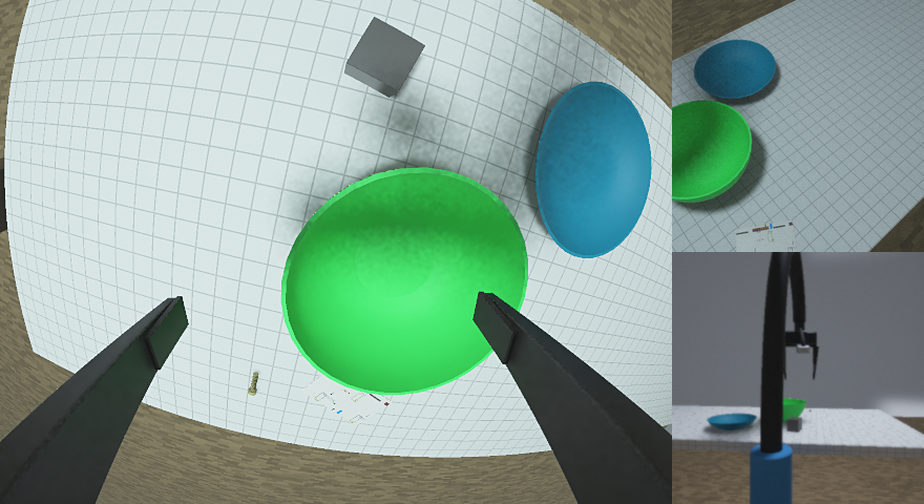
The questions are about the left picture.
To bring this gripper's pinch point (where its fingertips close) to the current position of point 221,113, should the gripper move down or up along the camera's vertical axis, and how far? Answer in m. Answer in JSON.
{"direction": "up", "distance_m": 0.127}

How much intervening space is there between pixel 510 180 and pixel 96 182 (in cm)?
37.3

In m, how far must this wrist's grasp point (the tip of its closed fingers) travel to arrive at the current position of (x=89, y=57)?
0.31

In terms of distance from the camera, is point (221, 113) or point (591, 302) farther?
point (591, 302)

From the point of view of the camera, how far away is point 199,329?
0.30 metres

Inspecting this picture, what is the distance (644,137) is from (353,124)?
0.28m

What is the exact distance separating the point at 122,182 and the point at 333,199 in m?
0.20

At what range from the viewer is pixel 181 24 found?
199mm

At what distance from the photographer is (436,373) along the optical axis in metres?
0.24

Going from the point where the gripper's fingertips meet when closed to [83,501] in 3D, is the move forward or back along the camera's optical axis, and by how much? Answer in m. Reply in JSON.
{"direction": "back", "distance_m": 0.067}

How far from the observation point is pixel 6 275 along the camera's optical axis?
125.4 centimetres

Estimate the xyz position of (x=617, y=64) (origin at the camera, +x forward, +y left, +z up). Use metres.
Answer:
(0.201, -0.283, 0.188)

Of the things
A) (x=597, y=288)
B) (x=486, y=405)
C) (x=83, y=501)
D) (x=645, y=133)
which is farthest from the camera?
(x=486, y=405)

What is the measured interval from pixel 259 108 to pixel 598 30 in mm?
1623

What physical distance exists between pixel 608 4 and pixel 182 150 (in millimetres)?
1820

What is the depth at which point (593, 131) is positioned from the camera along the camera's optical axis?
22.4 centimetres

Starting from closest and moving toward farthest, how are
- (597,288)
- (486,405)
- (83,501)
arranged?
(83,501), (597,288), (486,405)

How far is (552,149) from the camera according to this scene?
0.23m

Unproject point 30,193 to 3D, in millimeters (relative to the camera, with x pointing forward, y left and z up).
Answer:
(242, 335, 64)

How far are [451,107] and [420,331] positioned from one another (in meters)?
0.19

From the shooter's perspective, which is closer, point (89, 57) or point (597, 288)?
point (89, 57)

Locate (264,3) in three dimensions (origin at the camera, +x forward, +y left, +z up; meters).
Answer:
(0.197, 0.055, 0.191)

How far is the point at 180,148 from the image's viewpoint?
0.24 meters

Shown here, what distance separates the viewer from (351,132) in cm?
23.5

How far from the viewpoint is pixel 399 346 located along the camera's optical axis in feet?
0.88

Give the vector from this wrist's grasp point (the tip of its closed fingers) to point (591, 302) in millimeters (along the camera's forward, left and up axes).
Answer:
(188, -298, -39)
